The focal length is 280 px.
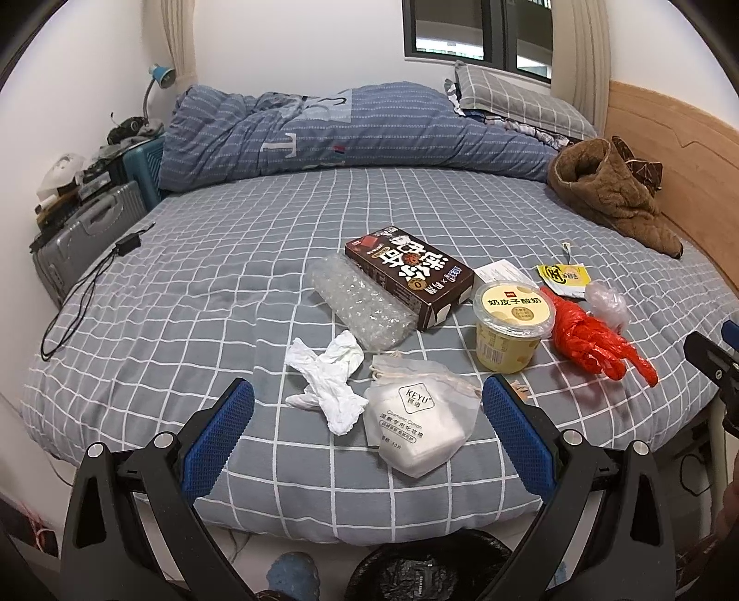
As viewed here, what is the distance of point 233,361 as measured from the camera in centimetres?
28.2

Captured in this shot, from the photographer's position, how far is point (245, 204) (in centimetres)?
67.3

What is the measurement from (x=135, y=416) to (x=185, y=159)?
0.863m

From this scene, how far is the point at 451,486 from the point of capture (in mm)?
192

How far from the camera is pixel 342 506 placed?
188 mm

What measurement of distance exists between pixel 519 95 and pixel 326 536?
132.3 centimetres

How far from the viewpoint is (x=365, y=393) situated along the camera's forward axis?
227mm

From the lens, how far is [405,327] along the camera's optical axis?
29.6 centimetres

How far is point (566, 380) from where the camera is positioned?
0.787ft

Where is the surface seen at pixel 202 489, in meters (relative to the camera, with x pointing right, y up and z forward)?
(-0.050, -0.056, 0.061)

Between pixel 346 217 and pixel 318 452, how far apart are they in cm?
46.2

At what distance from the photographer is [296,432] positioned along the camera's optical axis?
221 mm

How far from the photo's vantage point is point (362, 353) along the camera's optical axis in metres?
0.280

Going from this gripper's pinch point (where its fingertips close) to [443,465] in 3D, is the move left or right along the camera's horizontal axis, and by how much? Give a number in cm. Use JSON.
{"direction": "right", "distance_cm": 6.3}

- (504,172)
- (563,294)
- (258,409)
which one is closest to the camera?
(258,409)

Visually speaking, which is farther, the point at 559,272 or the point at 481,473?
the point at 559,272

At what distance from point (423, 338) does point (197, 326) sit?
0.281m

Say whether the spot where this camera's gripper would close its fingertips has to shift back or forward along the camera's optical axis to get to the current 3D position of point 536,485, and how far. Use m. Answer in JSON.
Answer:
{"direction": "back", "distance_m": 0.070}

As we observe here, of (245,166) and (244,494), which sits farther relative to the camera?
(245,166)

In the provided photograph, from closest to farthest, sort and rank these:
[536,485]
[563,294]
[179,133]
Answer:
[536,485]
[563,294]
[179,133]

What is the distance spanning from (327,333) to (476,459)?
201 millimetres

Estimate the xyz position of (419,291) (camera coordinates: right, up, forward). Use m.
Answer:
(0.056, 0.015, 0.305)

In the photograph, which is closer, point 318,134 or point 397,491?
point 397,491

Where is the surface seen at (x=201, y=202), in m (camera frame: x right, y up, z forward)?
(-0.513, 0.314, 0.726)

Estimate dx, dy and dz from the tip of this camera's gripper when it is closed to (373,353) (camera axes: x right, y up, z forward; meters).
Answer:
(0.007, -0.017, 0.165)

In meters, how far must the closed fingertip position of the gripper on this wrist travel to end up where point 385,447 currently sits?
0.094

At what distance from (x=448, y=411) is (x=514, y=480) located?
0.310ft
